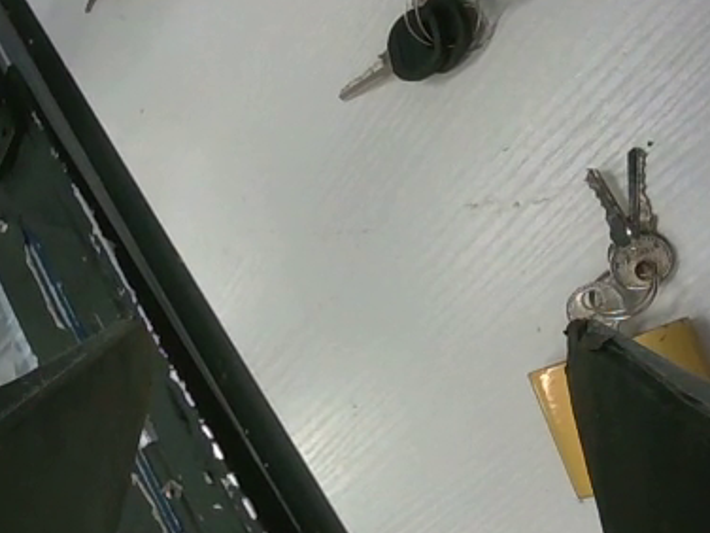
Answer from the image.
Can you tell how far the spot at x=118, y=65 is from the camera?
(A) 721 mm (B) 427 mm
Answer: (B) 427 mm
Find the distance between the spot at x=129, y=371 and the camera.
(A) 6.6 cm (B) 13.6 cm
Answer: (B) 13.6 cm
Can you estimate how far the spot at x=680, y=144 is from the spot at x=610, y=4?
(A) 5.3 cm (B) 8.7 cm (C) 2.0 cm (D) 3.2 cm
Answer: (A) 5.3 cm
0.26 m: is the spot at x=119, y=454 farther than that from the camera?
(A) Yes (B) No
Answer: (B) No
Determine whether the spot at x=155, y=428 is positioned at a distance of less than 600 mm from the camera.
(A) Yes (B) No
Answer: (A) Yes
